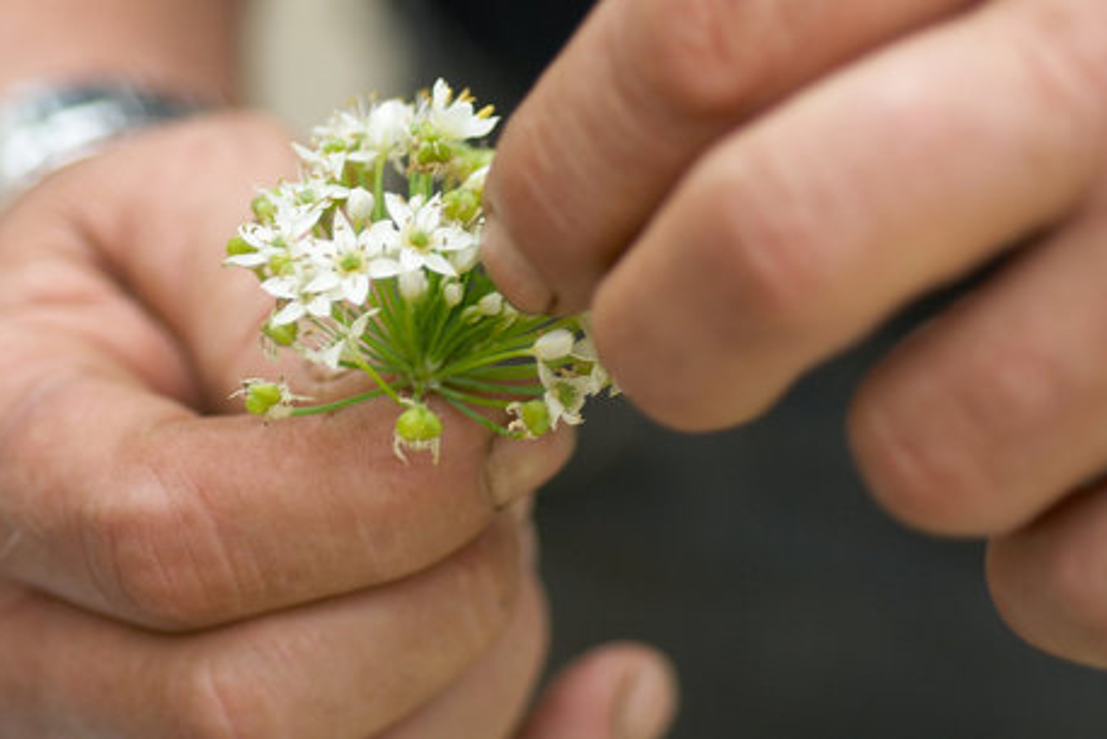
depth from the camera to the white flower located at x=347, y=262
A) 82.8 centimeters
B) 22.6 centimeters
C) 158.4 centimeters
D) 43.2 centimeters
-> B) 22.6 centimeters
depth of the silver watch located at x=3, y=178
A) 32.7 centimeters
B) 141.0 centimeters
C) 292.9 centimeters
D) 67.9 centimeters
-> A) 32.7 centimeters
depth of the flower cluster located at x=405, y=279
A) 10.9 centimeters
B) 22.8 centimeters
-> B) 22.8 centimeters
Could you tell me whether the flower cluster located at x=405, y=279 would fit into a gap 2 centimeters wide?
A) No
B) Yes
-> A) No
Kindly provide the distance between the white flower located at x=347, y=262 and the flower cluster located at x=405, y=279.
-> 0.7 centimeters.
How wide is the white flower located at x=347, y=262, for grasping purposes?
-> 1.1 centimeters.
